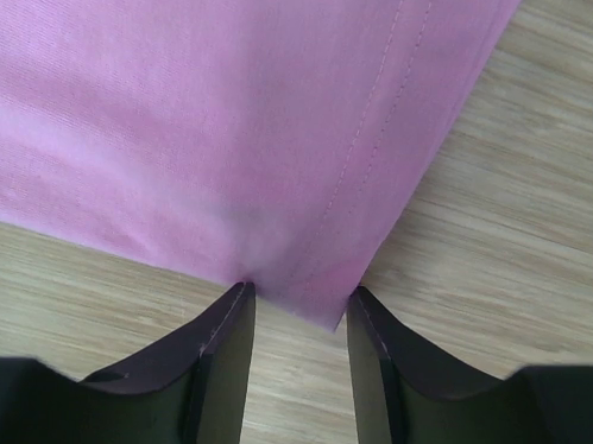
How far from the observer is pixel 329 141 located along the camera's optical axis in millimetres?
125

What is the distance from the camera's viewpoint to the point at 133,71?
11.9cm

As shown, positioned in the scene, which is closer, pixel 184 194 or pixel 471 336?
pixel 184 194

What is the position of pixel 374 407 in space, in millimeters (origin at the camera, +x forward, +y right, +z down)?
(87, 15, 35)

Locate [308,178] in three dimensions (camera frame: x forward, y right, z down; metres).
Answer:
(0.131, 0.003, -0.012)

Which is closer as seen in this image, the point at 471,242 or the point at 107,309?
the point at 471,242

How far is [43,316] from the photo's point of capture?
0.164 m

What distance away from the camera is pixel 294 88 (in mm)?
118

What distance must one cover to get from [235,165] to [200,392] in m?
0.069

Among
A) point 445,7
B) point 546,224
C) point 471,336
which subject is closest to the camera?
point 445,7

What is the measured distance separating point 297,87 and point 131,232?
0.068m

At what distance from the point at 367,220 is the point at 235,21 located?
0.208 ft

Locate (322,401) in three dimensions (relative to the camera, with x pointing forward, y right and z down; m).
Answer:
(0.180, 0.010, 0.071)

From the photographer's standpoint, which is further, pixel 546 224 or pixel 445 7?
pixel 546 224

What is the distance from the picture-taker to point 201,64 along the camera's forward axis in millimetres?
117

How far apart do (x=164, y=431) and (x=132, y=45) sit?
0.306ft

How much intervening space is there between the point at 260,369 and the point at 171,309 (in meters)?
0.041

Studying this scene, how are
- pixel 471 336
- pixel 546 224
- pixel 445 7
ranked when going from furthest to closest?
pixel 471 336 > pixel 546 224 > pixel 445 7

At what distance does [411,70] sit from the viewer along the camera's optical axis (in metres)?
0.114

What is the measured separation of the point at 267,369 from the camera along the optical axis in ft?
0.564

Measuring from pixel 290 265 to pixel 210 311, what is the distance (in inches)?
1.42

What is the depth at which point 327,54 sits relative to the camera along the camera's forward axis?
0.114m

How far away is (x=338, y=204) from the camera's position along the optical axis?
134mm
